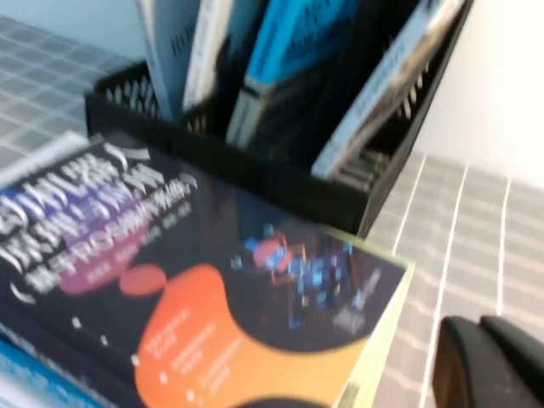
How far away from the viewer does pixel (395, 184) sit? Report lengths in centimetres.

About 57.7 cm.

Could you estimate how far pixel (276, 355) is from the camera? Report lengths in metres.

Estimated at 0.260 m.

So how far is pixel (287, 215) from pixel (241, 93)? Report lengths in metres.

It comes to 0.136 m.

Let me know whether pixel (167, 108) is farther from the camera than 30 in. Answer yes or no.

No

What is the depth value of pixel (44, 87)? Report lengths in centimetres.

Maybe 58.4 cm.

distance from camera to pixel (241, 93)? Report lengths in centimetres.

43.5 cm from the camera.

